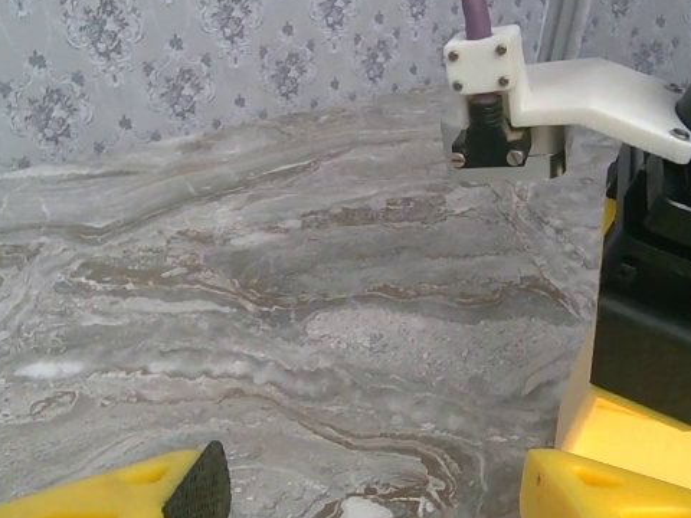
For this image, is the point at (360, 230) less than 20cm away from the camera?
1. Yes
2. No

2

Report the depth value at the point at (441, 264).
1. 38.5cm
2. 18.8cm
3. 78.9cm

1

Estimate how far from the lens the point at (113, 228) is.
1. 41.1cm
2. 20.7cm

1

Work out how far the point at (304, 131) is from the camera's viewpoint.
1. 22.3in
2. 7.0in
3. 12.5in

1

